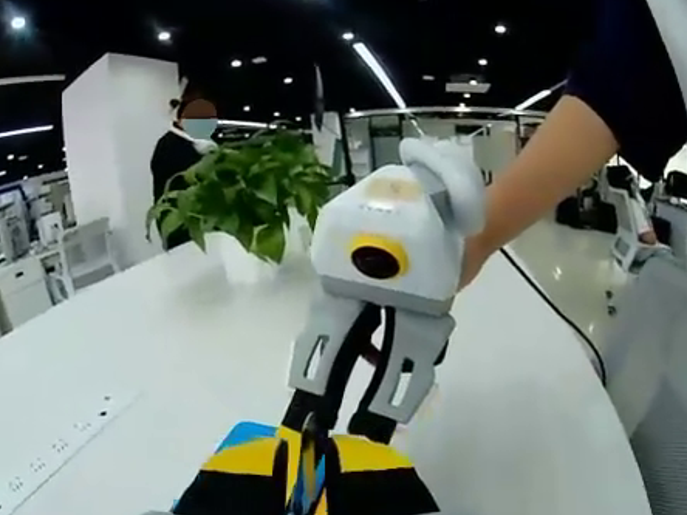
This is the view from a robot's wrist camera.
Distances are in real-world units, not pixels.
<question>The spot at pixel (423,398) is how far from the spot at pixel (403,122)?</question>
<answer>570.8 centimetres.</answer>
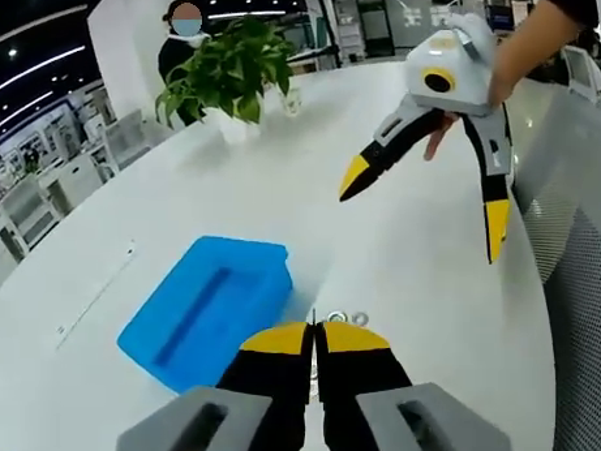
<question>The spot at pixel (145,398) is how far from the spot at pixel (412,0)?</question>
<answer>616.4 centimetres.</answer>
